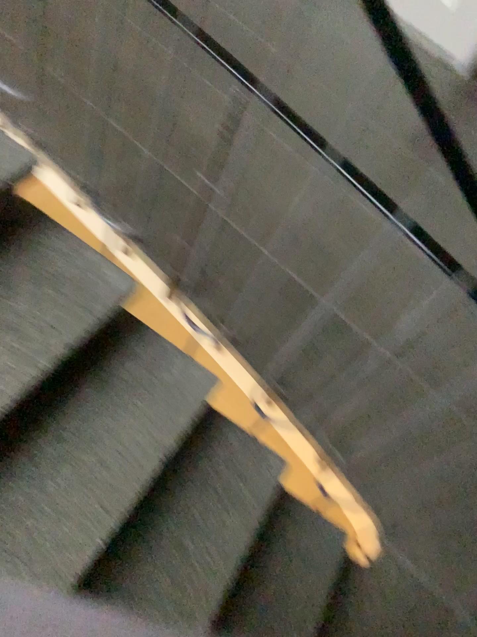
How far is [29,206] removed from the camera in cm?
122

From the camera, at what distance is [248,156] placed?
8.78 ft

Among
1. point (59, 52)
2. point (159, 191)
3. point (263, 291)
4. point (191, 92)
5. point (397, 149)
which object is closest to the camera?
point (263, 291)

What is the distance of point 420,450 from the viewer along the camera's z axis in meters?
2.04

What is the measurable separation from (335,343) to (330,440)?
41 centimetres

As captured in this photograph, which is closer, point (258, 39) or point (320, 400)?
point (320, 400)

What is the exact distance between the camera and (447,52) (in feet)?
12.7

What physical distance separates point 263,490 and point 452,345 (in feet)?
4.37

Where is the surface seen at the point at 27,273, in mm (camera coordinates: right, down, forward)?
(-473, -86, 1180)

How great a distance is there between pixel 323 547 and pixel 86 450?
2.59 ft

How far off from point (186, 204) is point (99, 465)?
1455 millimetres

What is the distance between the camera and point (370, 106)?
133 inches

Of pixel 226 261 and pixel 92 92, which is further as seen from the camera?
pixel 92 92

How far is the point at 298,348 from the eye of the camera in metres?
2.00

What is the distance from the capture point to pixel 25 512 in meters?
1.06

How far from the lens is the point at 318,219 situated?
258 centimetres

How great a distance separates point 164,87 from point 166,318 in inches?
71.3

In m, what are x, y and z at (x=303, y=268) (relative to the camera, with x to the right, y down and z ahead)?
(0.30, -0.20, 2.39)

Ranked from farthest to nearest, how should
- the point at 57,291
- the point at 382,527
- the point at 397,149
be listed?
the point at 397,149 > the point at 382,527 > the point at 57,291

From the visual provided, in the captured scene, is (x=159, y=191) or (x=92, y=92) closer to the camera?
(x=159, y=191)

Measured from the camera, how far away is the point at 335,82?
3441mm

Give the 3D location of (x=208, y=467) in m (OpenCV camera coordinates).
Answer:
(-0.08, 0.41, 1.40)

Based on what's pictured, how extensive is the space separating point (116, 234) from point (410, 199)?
1.81 m
